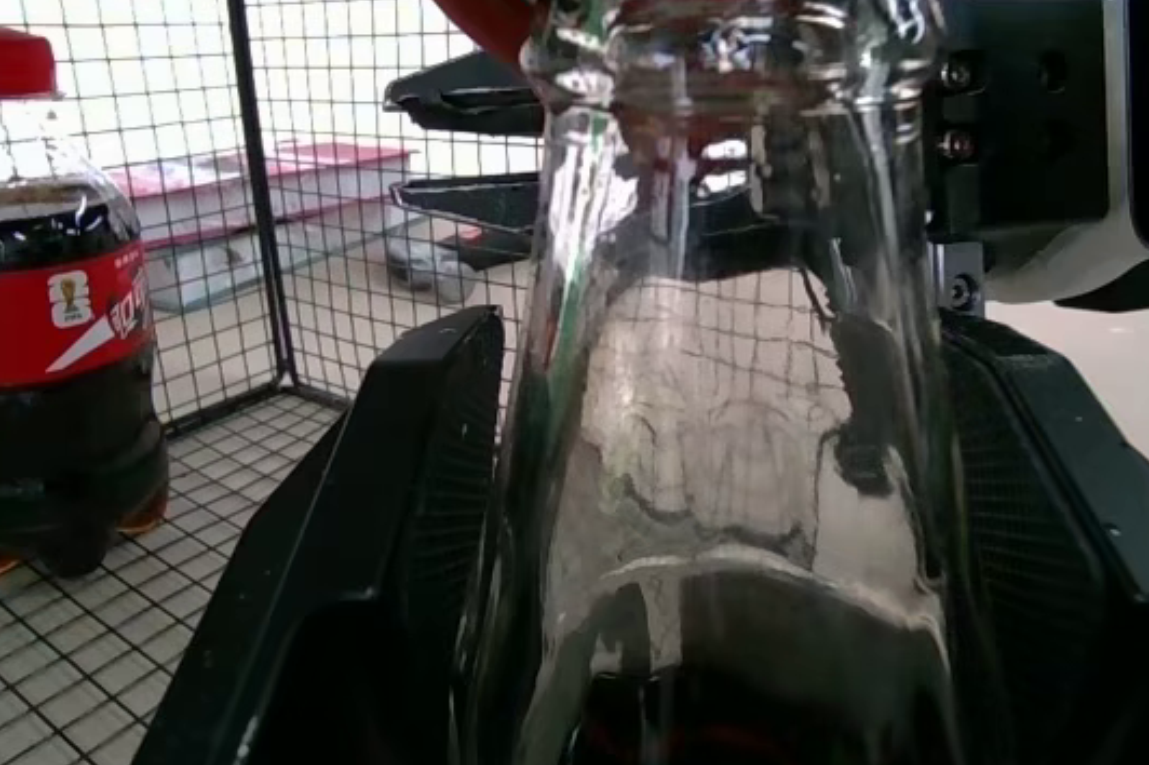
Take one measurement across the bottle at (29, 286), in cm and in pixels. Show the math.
Real span ≈ 15.8 cm
Opposite edges: (2, 28), (60, 573)
Apparent span = √((60 - 2)² + (573 - 28)²) = 548 px
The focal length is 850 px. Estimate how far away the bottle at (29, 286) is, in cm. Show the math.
Depth = focal length × real span / apparent span = 850 × 15.8 / 548 = 24.5 cm
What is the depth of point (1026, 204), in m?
0.123
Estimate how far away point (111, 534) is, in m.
0.259
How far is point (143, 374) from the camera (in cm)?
26.0
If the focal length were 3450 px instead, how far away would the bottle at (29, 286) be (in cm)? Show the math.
Depth = focal length × real span / apparent span = 3450 × 15.8 / 548 = 99.5 cm
